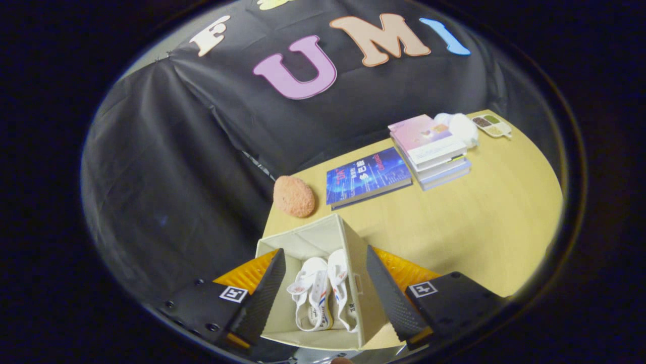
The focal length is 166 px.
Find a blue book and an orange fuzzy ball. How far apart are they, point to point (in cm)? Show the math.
Blue book: at (367, 177), depth ≈ 49.4 cm
Orange fuzzy ball: at (294, 196), depth ≈ 52.2 cm
Gap across the image ≈ 23.9 cm
Depth gap = 52.2 − 49.4 = 2.8 cm
Distance = √(gap across the image² + depth gap²) = √(23.9² + 2.8²) = 24.1 cm
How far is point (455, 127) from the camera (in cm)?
35.5
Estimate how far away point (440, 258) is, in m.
0.267
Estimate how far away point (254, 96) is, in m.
0.585
